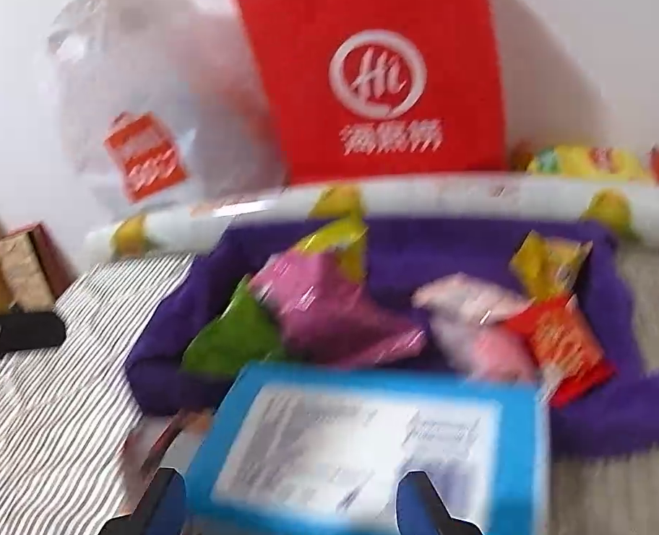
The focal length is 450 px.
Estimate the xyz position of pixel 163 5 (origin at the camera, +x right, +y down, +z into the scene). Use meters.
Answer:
(-0.155, -0.278, 0.375)

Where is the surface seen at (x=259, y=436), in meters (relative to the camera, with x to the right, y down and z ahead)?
(-0.032, 0.076, 0.188)

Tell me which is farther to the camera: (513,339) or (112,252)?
(112,252)

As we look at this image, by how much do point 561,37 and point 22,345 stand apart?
55.9 centimetres

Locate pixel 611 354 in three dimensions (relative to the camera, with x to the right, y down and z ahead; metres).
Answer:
(0.178, 0.044, 0.235)

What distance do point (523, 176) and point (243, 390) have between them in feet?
1.011

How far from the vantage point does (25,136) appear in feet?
2.078

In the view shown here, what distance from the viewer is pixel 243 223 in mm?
432

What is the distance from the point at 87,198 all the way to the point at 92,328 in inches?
14.83

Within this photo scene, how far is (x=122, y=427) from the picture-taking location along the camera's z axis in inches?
11.29

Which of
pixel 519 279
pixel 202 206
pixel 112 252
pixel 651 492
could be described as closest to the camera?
pixel 651 492

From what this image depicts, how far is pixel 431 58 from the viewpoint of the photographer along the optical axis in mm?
364

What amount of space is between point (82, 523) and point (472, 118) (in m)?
0.451

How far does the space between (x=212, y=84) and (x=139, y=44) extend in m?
0.090

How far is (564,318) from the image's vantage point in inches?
10.10

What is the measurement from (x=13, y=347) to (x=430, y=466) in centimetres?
17.4

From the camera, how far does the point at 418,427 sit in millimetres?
177

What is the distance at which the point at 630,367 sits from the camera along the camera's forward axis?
0.210m

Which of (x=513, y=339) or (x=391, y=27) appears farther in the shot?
(x=391, y=27)

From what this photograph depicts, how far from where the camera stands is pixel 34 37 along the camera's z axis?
52.1 centimetres

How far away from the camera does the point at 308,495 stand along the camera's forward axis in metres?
0.159

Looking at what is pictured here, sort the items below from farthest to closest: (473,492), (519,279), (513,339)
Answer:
(519,279), (513,339), (473,492)

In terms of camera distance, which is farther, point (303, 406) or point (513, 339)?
point (513, 339)
